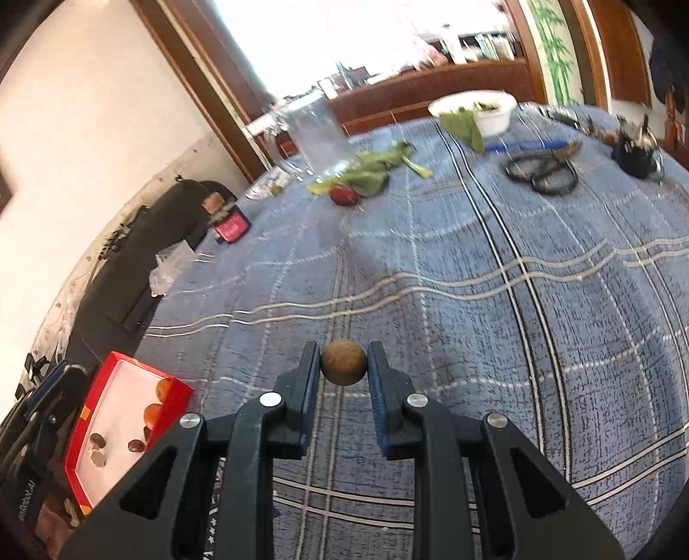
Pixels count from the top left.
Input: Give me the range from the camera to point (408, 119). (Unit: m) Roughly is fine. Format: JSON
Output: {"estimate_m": 0.74}
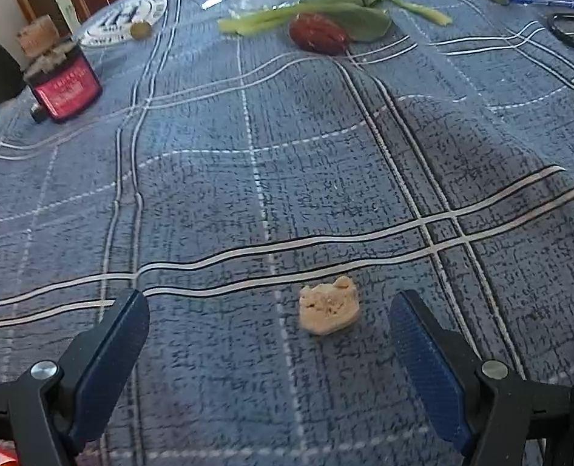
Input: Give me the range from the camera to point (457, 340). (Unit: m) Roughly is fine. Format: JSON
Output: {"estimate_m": 0.09}
